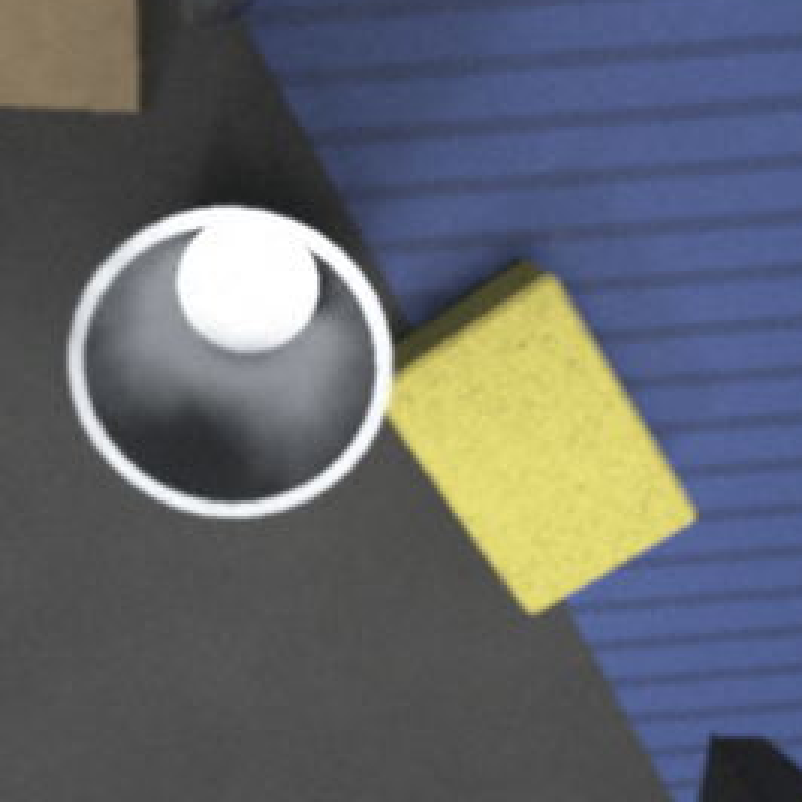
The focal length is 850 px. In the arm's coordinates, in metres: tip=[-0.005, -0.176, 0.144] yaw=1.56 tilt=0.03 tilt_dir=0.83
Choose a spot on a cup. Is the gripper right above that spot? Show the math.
Cup: pixel (230, 363)
Going straight down, the gripper lands at: (290, 396)
Offset right in the image ≈ -0.020 m
Offset up in the image ≈ 0.001 m
Image right, in the arm's axes = (cos(yaw), sin(yaw)) = (cos(1.56), sin(1.56)) = (0.011, 1.000)
Image up, in the arm's axes = (-sin(yaw), cos(yaw)) = (-1.000, 0.011)
Move = offset right × image right + offset up × image up = -0.020 × (0.011, 1.000) + 0.001 × (-1.000, 0.011) = (-0.001, -0.020) m
Goal = tip + move = (-0.005, -0.176) + (-0.001, -0.020) = (-0.006, -0.196) m
Length of the move = √((-0.001)² + (-0.020)²) = 0.02002 m
Lined up (within 0.02 m)? 0.02002 ≥ 0.02, so no
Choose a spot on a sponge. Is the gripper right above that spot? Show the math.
Sponge: pixel (532, 435)
Going straight down, the gripper lands at: (290, 396)
Offset right in the image ≈ 0.075 m
Offset up in the image ≈ -0.017 m
Image right, in the arm's axes = (cos(yaw), sin(yaw)) = (cos(1.56), sin(1.56)) = (0.011, 1.000)
Image up, in the arm's axes = (-sin(yaw), cos(yaw)) = (-1.000, 0.011)
Move = offset right × image right + offset up × image up = 0.075 × (0.011, 1.000) + (-0.017) × (-1.000, 0.011) = (0.018, 0.075) m
Goal = tip + move = (-0.005, -0.176) + (0.018, 0.075) = (0.013, -0.101) m
Length of the move = √(0.018² + 0.075²) = 0.077 m
Lined up (within 0.02 m)? 0.077 ≥ 0.02, so no
